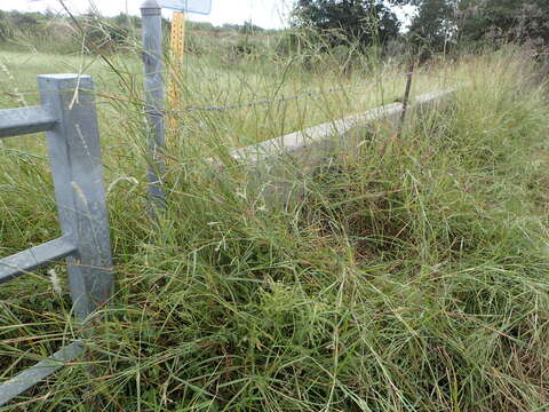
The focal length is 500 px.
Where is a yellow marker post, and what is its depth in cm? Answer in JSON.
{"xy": [176, 64], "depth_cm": 225.6}
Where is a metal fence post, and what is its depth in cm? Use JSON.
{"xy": [79, 187], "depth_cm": 185.4}
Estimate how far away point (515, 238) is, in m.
2.65
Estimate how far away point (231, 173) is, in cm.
225.5
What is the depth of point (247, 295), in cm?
211.0
